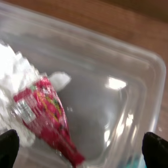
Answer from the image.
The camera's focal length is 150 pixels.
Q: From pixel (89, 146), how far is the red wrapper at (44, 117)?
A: 9.9 centimetres
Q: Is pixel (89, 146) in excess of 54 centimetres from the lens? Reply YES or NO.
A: NO
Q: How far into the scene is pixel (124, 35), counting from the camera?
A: 30.7 centimetres
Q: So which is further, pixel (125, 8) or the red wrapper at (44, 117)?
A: Pixel (125, 8)
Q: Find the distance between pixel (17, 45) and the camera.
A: 29.9 centimetres
